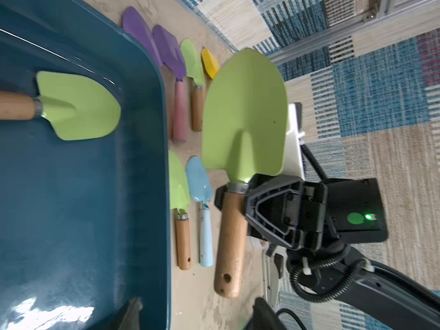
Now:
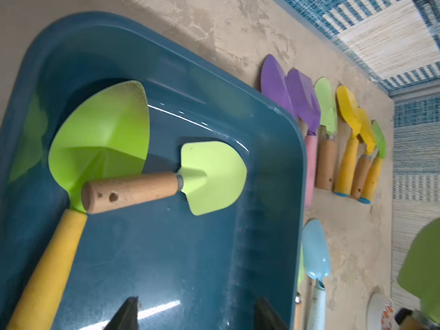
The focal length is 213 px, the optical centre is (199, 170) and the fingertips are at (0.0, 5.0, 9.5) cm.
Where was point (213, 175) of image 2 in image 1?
[83, 109]
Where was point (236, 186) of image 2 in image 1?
[110, 119]
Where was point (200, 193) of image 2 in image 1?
[69, 122]
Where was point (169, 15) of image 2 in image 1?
out of view
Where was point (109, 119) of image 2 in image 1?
out of view
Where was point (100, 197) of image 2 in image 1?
out of view
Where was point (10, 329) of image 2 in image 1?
out of view
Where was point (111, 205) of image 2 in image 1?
out of view
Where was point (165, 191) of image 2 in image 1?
[18, 109]
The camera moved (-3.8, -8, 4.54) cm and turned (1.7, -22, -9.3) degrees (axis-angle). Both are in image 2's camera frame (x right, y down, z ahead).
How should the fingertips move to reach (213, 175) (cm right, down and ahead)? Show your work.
Same point in image 1: (83, 109)
Lens distortion: small
Without the rotation = (83, 109) rotated by (-1.7, 22, 9.3) degrees = (184, 112)
Shift in y = 112 - 175 = -63 px
Pixels from centre = 112 - 170 = -58 px
Depth = (focal length * move down - pixels from centre * move ahead) / shift = (213 * (-8) - (-58) * 4.54) / (-63) = (-1704 - (-263.32)) / (-63) = -1440.68 / (-63) = 22.9 cm
Right of the camera = (x - centre x) * depth / focal length = (213 - 199) * 22.9 / 213 = 1.5 cm
Down from the camera = (y - centre y) * depth / focal length = (175 - 170) * 22.9 / 213 = 0.5 cm
From the fingertips = (right, down, depth) - fingertips = (1.5, 0.5, 22.9) - (0.0, 5.0, 9.5) = (1.5, -4.5, 13.4) cm
Is that point where the fingertips would close? no
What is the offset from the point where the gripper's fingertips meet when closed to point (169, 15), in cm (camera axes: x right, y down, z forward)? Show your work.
Same point in image 1: out of view, so can't triangulate
Depth ~ 21.8 cm
Right of the camera ~ -3.0 cm
Down from the camera ~ -14.9 cm
From the fingertips = (right, down, depth) - fingertips = (-3.0, -14.9, 21.8) - (0.0, 5.0, 9.5) = (-3.0, -19.9, 12.3) cm
Is that point where the fingertips would close? no
